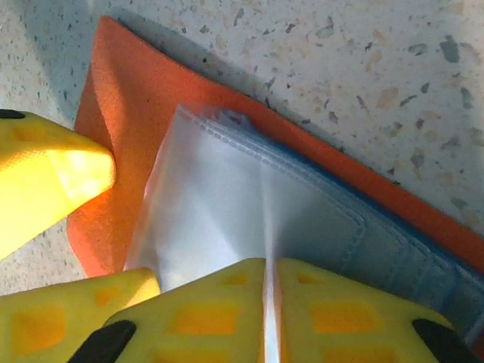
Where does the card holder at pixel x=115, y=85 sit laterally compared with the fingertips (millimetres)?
54 mm left
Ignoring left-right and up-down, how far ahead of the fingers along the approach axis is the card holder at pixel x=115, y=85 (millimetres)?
64 mm
